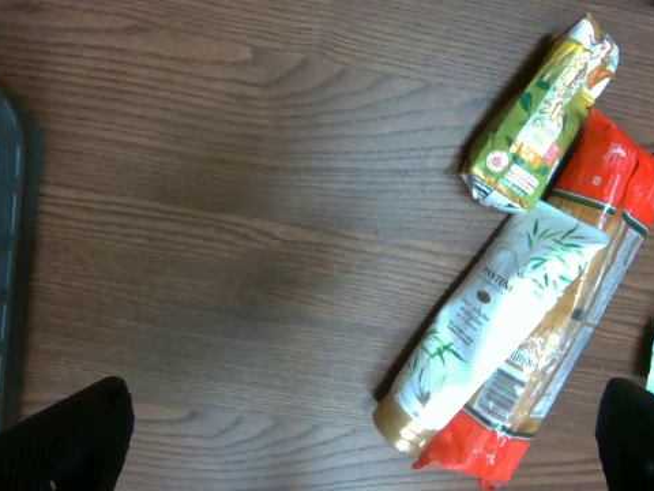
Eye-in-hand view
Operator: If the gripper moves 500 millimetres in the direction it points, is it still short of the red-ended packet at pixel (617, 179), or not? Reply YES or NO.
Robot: NO
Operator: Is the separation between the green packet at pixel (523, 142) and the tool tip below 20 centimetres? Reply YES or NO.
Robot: NO
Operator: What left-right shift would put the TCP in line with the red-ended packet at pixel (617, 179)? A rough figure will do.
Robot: Estimate: 7 inches right.
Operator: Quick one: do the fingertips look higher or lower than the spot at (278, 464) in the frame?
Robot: The fingertips are higher in the frame.
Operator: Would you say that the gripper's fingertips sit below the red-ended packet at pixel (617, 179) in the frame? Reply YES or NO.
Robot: YES.
